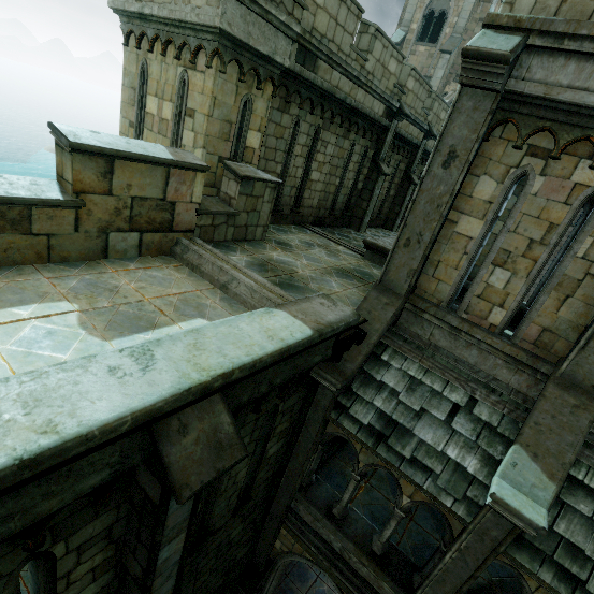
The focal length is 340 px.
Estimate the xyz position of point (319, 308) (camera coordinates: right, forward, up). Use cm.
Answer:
(36, 525, -19)

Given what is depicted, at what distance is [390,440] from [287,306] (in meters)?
3.04

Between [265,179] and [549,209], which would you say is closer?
[549,209]

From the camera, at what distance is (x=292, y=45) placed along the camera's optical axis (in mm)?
8077

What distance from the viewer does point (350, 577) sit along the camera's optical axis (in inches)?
266

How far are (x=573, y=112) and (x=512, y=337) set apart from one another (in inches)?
131

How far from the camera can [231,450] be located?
3.30m

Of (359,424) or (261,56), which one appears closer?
(359,424)

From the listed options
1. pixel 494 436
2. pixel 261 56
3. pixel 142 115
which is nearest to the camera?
pixel 494 436

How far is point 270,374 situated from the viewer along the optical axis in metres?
4.37

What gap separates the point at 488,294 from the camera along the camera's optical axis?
5649 millimetres

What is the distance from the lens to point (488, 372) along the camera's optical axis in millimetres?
5781

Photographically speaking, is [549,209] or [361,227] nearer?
[549,209]

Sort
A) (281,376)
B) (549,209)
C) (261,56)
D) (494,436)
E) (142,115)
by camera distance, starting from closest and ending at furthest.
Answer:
(281,376) < (549,209) < (494,436) < (261,56) < (142,115)

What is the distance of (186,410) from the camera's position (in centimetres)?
317

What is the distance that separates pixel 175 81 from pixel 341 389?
760 centimetres

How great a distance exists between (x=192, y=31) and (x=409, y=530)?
12.2 meters

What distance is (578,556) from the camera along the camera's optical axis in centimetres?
444

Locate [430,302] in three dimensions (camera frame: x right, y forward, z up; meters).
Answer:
(2.44, 6.16, -0.11)

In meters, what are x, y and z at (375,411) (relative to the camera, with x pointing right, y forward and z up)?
(1.43, 6.08, -2.09)

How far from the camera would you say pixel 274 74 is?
8286mm

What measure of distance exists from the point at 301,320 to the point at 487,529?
13.5ft

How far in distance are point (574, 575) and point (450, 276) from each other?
459 centimetres
